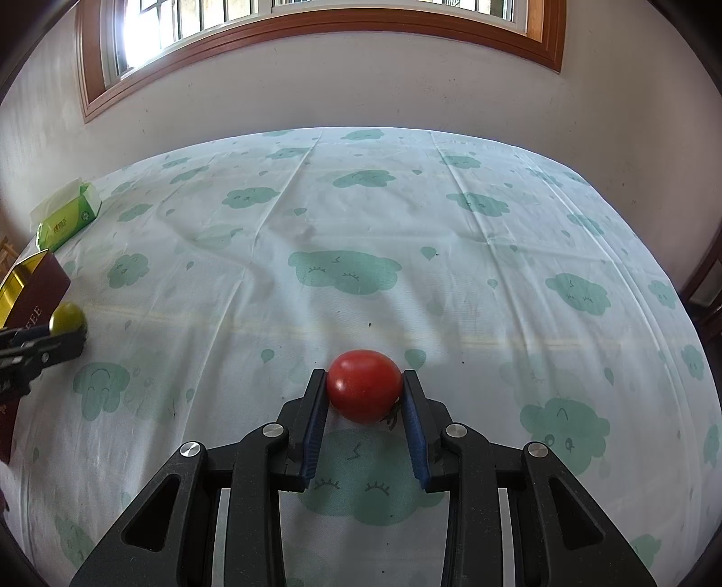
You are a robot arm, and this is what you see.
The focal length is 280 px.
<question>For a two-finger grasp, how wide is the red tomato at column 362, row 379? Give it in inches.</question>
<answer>I'd put it at 1.1 inches.</answer>
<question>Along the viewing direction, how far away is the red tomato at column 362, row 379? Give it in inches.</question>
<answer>I'd say 4.0 inches.</answer>
